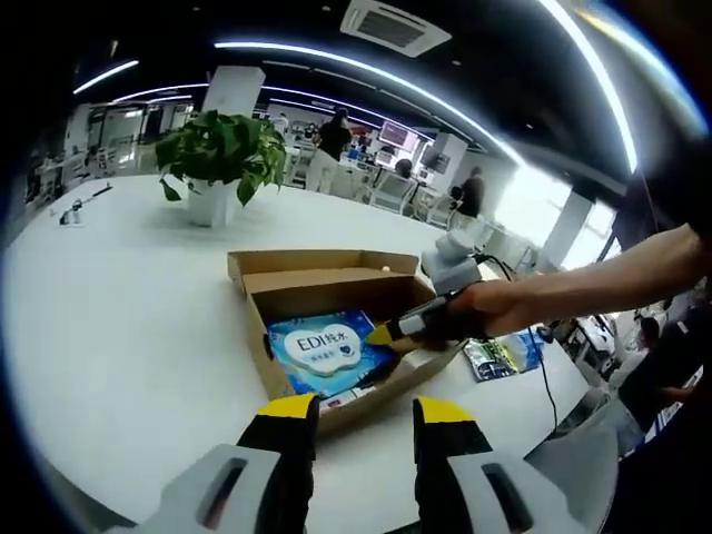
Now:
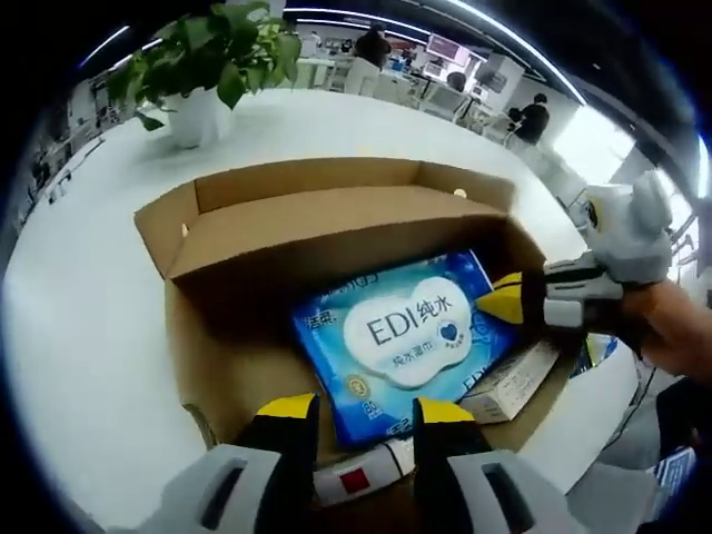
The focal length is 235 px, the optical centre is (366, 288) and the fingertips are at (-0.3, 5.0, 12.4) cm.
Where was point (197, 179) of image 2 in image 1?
[230, 253]
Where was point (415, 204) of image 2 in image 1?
[358, 274]
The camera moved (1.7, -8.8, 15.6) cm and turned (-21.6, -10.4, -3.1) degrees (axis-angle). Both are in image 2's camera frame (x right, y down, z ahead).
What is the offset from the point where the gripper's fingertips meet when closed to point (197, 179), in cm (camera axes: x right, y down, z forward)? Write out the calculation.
In image 1: (230, 253)
Lens distortion: too large to triangulate
Depth by eye ≈ 17.0 cm
Right of the camera ≈ -17.0 cm
Down from the camera ≈ -11.0 cm
Offset = (right, down, depth) - fingertips = (-17.0, -11.0, 17.0) - (-0.3, 5.0, 12.4) = (-16.7, -16.0, 4.6) cm
Between the fingers? no
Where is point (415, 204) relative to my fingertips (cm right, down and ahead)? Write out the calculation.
In image 1: (358, 274)
Lens distortion: too large to triangulate
Depth by eye ≈ 19.3 cm
Right of the camera ≈ 4.3 cm
Down from the camera ≈ -7.4 cm
Offset = (right, down, depth) - fingertips = (4.3, -7.4, 19.3) - (-0.3, 5.0, 12.4) = (4.6, -12.4, 6.9) cm
Between the fingers? no
